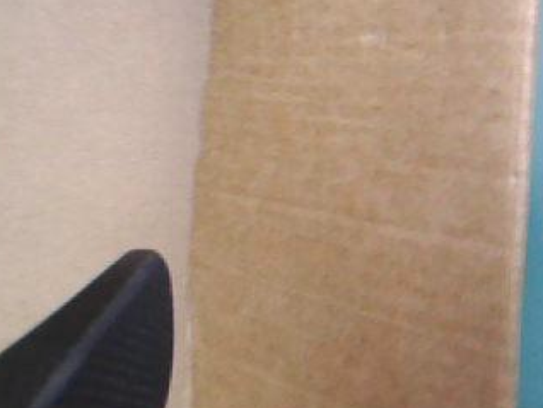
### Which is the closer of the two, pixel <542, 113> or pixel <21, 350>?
pixel <21, 350>

